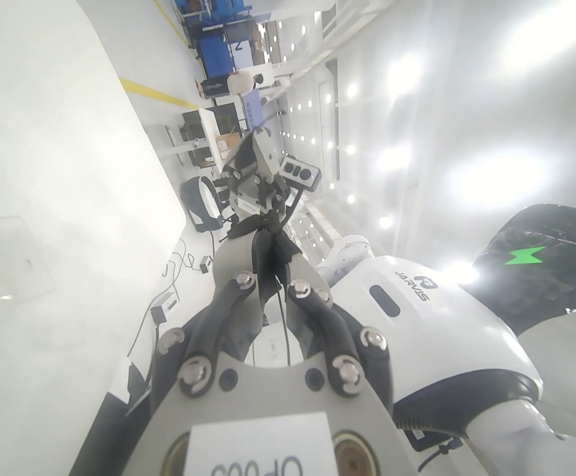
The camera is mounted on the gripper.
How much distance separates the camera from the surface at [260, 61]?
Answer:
It's about 5931 mm away.
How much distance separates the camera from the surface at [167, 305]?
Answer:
It's about 1565 mm away.
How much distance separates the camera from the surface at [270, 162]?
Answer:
It's about 209 mm away.
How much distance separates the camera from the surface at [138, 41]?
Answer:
It's about 2382 mm away.
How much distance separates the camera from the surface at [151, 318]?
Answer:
It's about 1467 mm away.
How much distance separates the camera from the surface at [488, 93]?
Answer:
It's about 2648 mm away.
